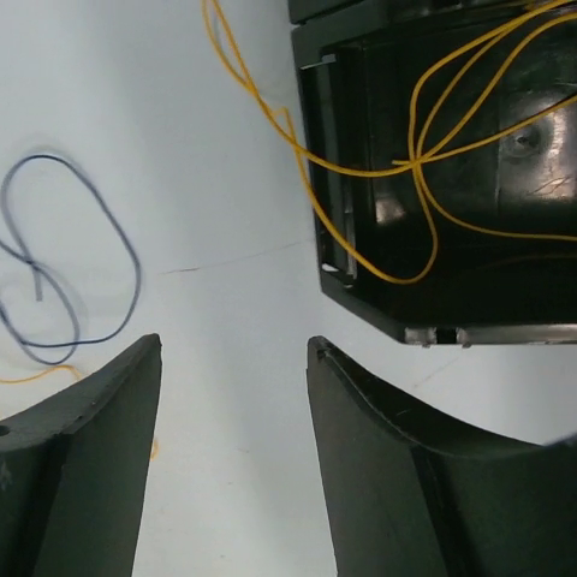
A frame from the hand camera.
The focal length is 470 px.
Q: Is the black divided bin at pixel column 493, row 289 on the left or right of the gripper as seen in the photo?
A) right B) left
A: A
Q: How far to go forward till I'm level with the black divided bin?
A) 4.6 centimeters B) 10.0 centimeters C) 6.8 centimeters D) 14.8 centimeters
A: A
